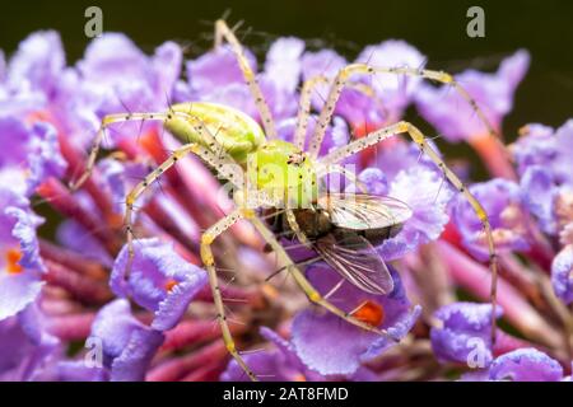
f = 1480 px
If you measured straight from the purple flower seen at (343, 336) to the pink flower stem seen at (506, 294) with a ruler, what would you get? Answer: ~0.8 in.
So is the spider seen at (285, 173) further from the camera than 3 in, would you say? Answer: Yep.
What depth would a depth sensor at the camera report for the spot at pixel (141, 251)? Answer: ~4.2 in.
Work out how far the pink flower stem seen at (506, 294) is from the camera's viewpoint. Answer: ~4.8 in.
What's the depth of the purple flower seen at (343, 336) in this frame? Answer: ~4.1 in.
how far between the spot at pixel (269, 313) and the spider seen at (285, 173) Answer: ~0.5 in.
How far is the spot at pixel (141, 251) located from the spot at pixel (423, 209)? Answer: ~0.8 in.
